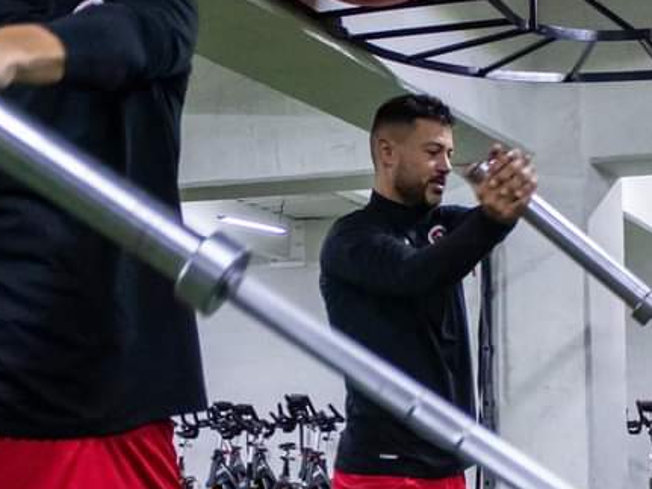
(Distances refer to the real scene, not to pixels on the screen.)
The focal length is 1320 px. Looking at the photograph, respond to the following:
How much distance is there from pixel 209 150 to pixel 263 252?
6732 mm

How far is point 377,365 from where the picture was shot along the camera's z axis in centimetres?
96

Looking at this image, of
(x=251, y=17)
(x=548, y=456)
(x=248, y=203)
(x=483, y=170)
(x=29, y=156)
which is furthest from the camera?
(x=248, y=203)

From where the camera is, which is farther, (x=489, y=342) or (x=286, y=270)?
(x=286, y=270)

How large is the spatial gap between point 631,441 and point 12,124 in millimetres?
13616

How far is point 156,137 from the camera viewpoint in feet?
5.17

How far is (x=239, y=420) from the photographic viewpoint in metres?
10.5

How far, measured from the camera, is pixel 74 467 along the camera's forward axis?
1443 millimetres

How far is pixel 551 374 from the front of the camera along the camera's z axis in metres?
5.79

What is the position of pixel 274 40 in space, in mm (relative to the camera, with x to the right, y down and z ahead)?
(-156, -624, 4060)

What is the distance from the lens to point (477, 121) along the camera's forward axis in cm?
531

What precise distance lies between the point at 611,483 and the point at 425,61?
251cm

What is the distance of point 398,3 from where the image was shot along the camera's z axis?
388cm

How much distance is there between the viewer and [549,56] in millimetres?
5873

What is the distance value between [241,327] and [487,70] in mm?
9845

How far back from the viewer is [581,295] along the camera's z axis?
574cm

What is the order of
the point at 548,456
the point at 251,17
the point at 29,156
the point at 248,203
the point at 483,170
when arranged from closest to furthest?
the point at 29,156 < the point at 483,170 < the point at 251,17 < the point at 548,456 < the point at 248,203

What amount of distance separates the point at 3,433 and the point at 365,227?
1323 mm

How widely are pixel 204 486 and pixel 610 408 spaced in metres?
8.55

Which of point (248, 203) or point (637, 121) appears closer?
point (637, 121)

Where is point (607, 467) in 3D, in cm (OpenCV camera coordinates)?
(126, 99, 586)

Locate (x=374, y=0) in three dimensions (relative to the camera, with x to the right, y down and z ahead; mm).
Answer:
(141, -704, 3826)
